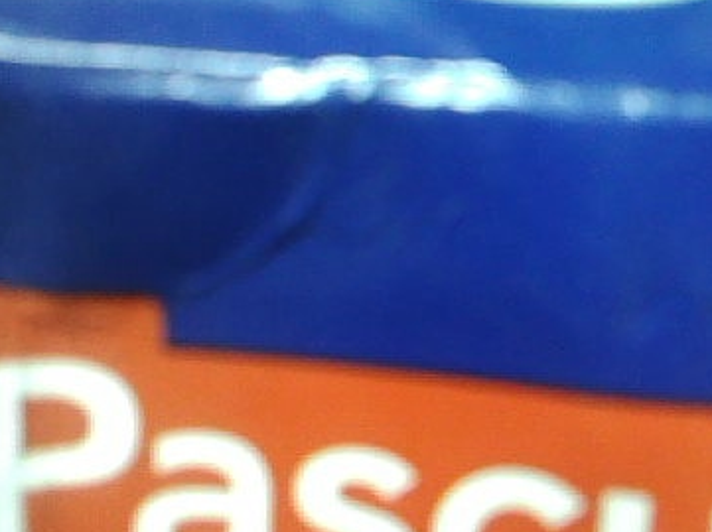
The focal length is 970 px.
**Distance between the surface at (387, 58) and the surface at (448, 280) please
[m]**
0.007 m

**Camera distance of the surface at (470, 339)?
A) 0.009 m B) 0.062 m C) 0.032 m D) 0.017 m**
C) 0.032 m

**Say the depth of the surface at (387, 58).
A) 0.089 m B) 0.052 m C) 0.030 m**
C) 0.030 m

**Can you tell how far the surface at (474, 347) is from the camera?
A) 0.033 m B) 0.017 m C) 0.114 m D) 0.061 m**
A) 0.033 m

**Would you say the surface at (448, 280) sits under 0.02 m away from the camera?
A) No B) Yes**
A) No

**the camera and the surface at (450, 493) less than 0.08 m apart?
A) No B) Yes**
B) Yes

